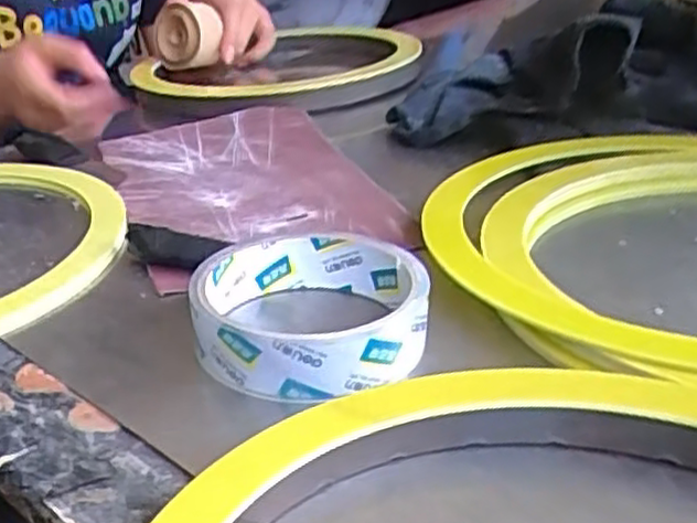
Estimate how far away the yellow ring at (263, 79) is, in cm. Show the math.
Opposite edges: (128, 85), (421, 44)
True span ≈ 23.3 cm
Apparent span = √((421 − 128)² + (85 − 44)²) = 296 px
Focal length ≈ 800 px
Depth = focal length × true span ÷ apparent span = 800 × 23.3 ÷ 296 = 63.0 cm
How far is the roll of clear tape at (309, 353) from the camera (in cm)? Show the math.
Opposite edges: (190, 318), (428, 318)
True span ≈ 9.0 cm
Apparent span = 428 − 190 = 238 px
Depth = focal length × true span ÷ apparent span = 800 × 9.0 ÷ 238 = 30.3 cm
